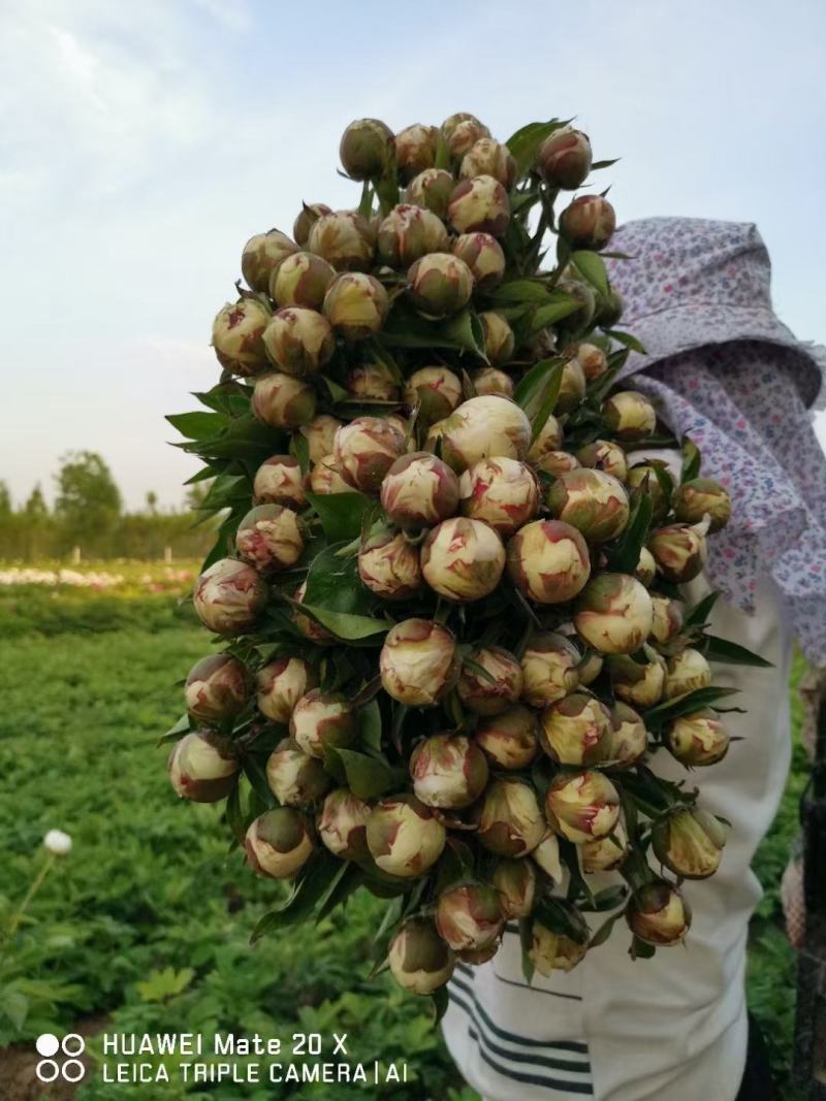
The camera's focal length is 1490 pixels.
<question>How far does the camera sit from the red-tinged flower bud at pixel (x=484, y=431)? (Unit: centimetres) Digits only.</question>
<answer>72.1</answer>
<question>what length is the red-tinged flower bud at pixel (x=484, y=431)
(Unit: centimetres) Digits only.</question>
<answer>4.4</answer>
